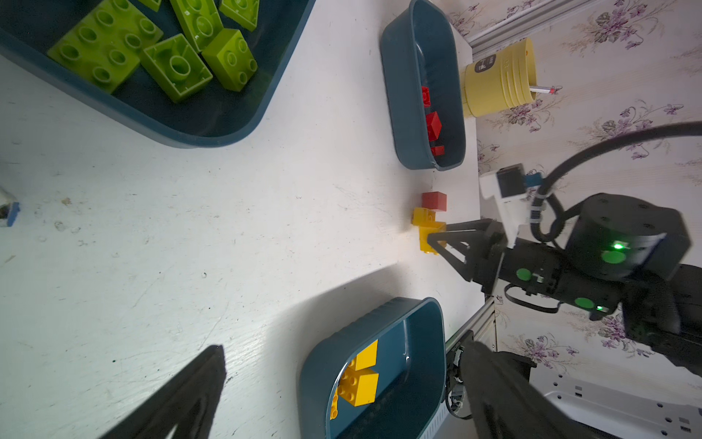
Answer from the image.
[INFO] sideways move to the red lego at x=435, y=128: right 170 millimetres
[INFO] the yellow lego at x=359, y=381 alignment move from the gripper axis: right 19 millimetres, down 212 millimetres
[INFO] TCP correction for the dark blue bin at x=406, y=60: right 92 millimetres, up 117 millimetres
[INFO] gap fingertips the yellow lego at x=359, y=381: 245 millimetres
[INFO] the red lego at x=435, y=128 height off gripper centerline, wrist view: up 19 millimetres
